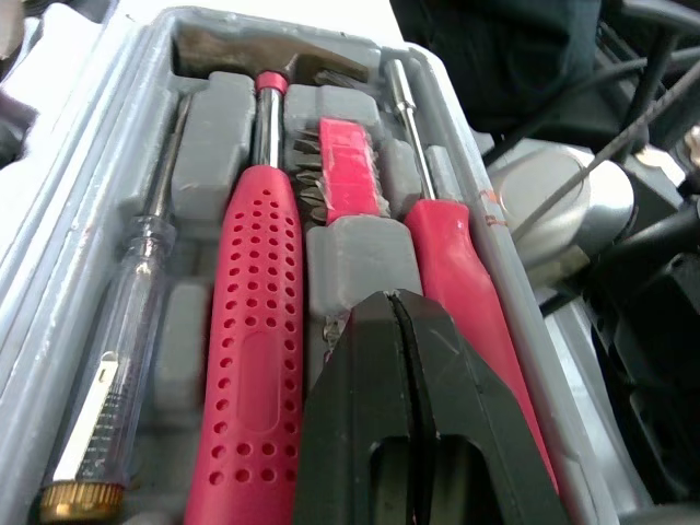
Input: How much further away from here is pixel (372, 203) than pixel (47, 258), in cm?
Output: 3.5cm.
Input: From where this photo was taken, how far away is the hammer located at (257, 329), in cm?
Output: 9.8cm.
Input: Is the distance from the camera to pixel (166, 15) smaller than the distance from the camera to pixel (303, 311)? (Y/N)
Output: N.
